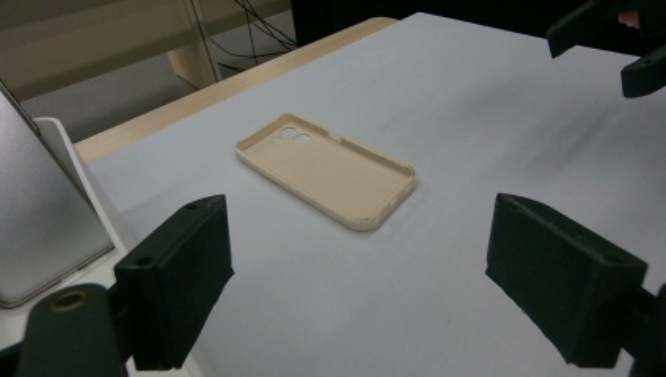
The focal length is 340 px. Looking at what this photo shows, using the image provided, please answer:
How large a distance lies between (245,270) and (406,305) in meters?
0.113

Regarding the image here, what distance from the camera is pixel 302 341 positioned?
0.204 metres

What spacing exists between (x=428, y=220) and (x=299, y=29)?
1496mm

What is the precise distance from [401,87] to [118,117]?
72.69 inches

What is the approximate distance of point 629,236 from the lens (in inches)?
9.58

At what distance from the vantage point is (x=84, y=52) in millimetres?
1325

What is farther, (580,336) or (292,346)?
(292,346)

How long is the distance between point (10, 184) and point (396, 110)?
33.6 centimetres

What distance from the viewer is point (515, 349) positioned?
0.193 metres

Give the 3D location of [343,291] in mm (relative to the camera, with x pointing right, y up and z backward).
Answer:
(7, -68, -227)

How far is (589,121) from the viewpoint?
34.3cm

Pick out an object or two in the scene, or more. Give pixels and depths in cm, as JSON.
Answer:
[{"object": "case", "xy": [330, 168], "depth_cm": 31.7}]

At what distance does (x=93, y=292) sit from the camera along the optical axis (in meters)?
0.063

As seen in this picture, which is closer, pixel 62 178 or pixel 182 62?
pixel 62 178

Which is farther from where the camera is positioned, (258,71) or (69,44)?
(69,44)

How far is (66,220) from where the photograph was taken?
24.1 cm

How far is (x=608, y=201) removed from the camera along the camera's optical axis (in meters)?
0.268

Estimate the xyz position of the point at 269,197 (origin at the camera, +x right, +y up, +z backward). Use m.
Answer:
(-0.055, -0.007, -0.298)
